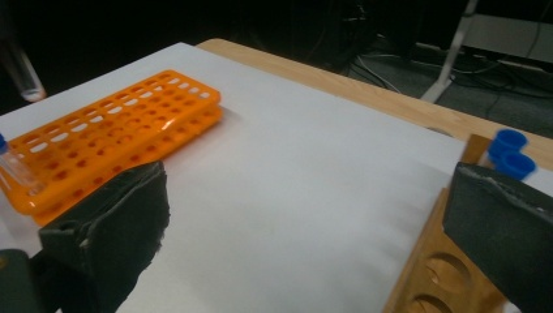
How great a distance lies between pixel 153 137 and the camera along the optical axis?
0.320 metres

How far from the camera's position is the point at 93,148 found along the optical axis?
0.997 feet

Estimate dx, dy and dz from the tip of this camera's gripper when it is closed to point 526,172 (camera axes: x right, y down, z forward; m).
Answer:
(0.127, 0.003, 0.041)

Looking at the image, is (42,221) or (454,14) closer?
(42,221)

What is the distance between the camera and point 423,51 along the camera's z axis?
194.5 centimetres

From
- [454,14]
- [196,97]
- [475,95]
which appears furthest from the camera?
[454,14]

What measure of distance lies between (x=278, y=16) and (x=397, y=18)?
2.383ft

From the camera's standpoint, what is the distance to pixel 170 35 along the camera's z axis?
1.260 metres

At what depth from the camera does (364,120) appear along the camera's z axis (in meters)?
0.395

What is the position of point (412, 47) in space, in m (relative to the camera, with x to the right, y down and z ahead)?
(0.734, -0.582, 1.512)

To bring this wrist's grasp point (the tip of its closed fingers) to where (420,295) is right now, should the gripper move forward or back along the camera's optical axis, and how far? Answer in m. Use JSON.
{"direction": "forward", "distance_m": 0.034}

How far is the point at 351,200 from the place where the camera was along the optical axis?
29.7 cm

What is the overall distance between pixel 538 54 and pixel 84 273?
70.86 inches

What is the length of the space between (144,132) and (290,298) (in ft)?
0.779

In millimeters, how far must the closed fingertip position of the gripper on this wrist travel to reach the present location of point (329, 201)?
196

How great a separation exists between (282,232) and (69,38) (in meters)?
1.013

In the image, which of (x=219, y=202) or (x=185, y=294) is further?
(x=219, y=202)

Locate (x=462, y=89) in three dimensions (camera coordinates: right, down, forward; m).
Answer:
(1.038, -0.372, 1.567)

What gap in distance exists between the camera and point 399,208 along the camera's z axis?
11.31 inches

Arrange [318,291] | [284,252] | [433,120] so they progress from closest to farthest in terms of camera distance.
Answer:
[318,291], [284,252], [433,120]

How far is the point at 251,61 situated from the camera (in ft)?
1.933

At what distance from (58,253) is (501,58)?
7.334 feet

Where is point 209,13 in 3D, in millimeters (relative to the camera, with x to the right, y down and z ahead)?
(-341, -729, 1443)

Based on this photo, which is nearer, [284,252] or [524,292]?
[524,292]

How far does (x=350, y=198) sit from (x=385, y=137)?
0.116 metres

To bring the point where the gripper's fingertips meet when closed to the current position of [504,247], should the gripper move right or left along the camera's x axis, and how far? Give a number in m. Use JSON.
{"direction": "right", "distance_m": 0.044}

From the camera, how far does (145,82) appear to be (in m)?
0.406
